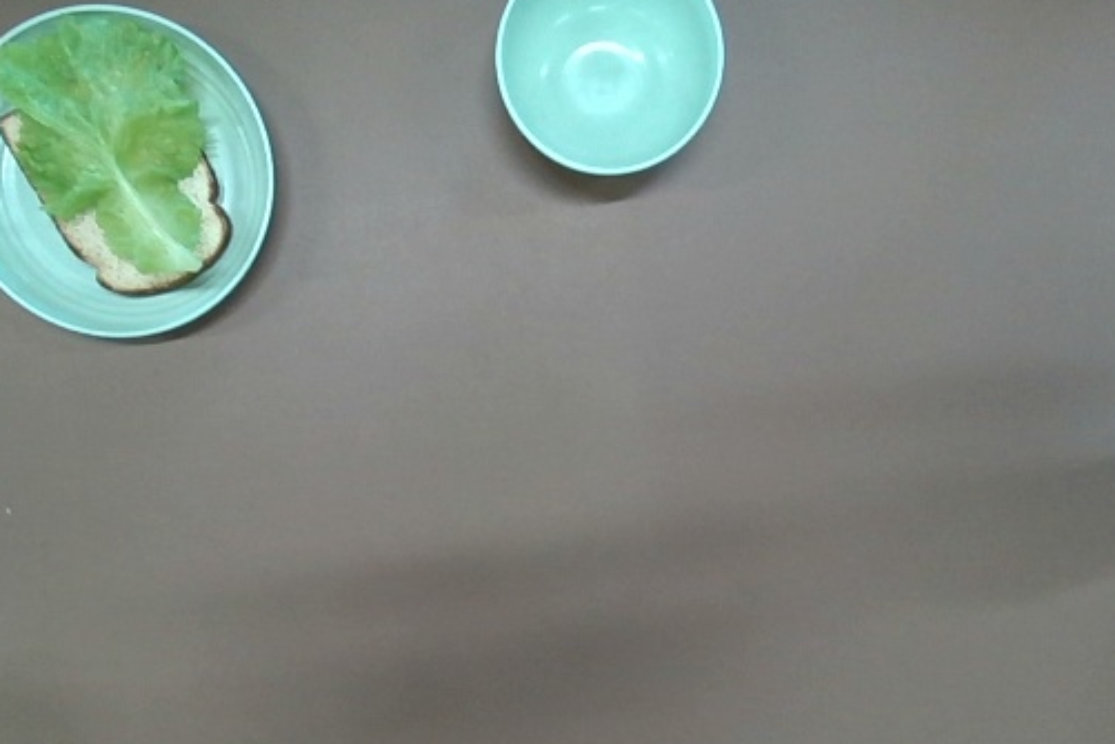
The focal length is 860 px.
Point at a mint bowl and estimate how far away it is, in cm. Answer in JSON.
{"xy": [609, 47], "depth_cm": 54.1}
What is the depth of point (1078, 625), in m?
0.62
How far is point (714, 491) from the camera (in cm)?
59.5
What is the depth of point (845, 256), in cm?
57.7
